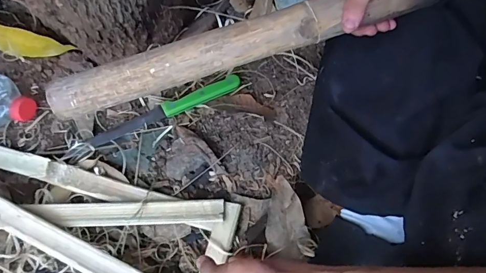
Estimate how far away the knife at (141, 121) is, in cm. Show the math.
Edges: (64, 155), (240, 78)
True size across the line of sight ≈ 26.5 cm
Size in the image = sqrt((240 - 64)^2 + (155 - 78)^2) = 192 px
Focal length ≈ 390 px
Depth = focal length * true size / size in the image = 390 * 26.5 / 192 = 53.8 cm
